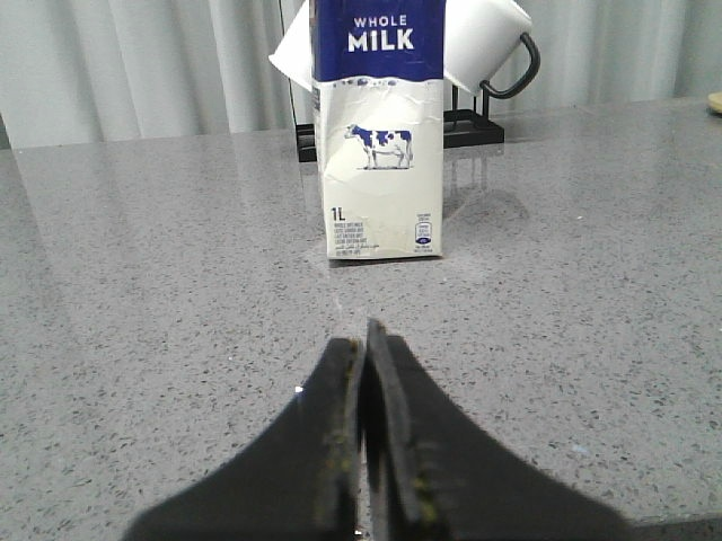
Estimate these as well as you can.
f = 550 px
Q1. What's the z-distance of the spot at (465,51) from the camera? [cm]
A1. 53.5

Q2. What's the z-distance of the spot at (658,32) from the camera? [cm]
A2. 74.4

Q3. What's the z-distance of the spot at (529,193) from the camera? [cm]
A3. 45.8

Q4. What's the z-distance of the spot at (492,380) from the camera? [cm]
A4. 24.1

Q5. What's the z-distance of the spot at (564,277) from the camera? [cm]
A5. 32.2

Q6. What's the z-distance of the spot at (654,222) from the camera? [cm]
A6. 38.9

